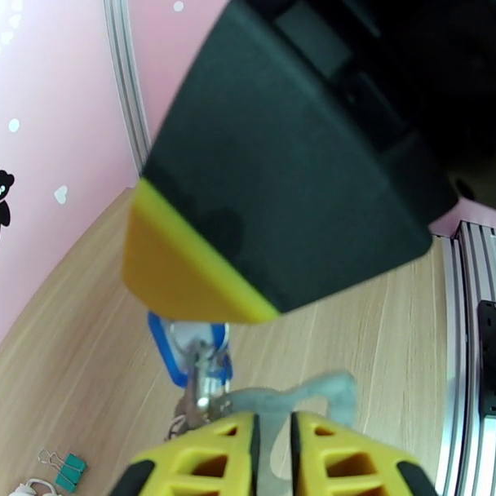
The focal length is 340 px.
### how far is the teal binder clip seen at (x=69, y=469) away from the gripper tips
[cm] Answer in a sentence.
The teal binder clip seen at (x=69, y=469) lies roughly 38.6 cm from the fingertips.

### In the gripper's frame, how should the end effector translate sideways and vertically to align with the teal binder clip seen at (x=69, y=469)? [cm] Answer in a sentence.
In the gripper's frame, pointing the fingers straight at the teal binder clip seen at (x=69, y=469) calls for a shift of 25.3 cm to the left and 28.0 cm down.

